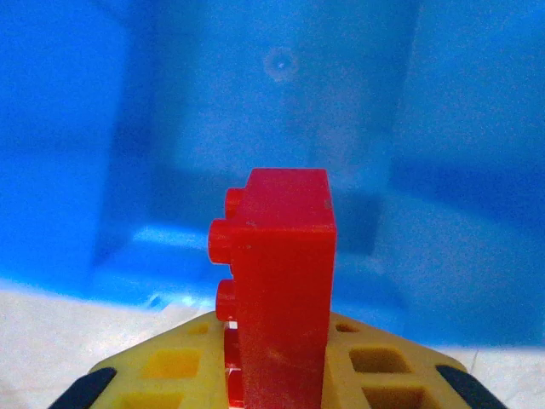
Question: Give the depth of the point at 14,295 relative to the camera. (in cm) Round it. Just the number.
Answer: 20

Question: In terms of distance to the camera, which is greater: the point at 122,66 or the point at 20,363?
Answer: point at 20,363

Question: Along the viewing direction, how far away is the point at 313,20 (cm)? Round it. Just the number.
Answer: 17

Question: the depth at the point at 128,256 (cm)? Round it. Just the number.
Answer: 15

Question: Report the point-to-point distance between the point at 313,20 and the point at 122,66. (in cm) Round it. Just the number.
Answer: 9

